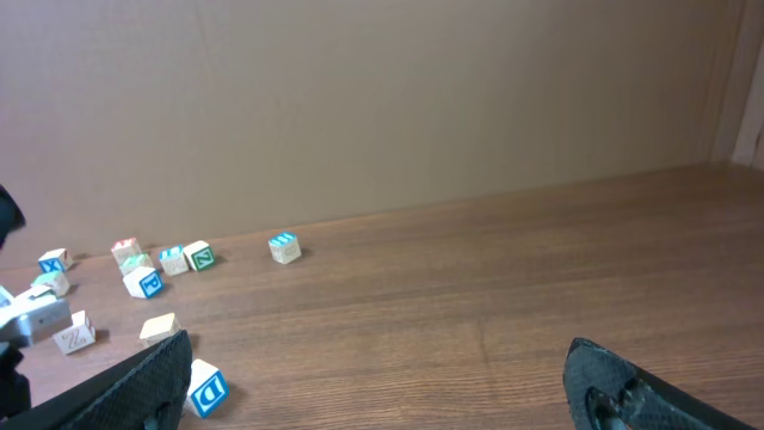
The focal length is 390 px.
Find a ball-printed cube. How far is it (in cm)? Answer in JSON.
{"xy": [145, 284], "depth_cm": 50.1}
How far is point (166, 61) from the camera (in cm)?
53.7
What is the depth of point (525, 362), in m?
0.32
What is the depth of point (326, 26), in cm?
52.3
